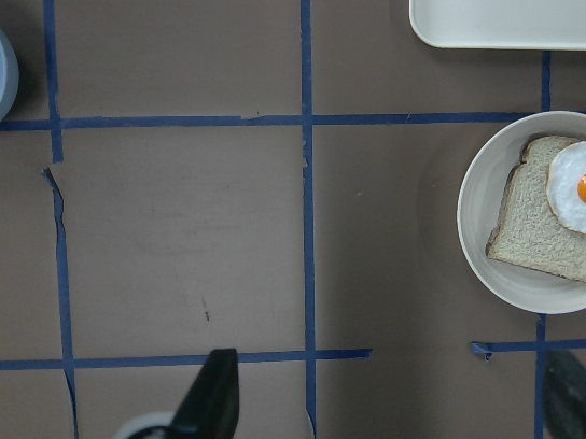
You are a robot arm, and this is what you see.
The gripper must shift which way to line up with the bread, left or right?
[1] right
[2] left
1

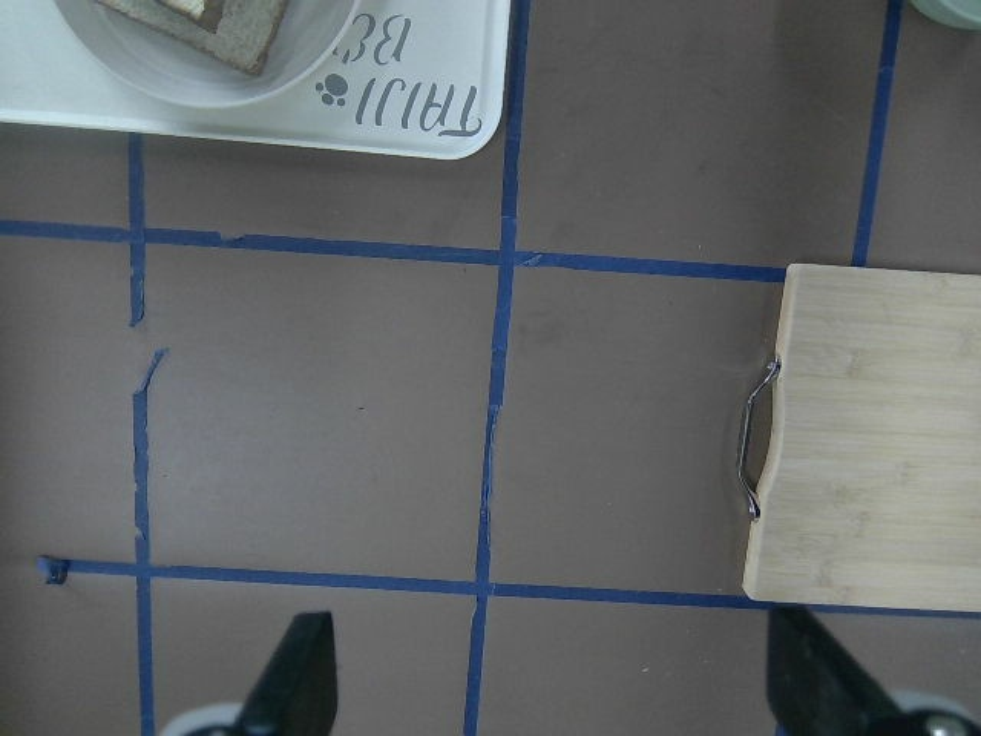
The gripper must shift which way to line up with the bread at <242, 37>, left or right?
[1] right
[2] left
2

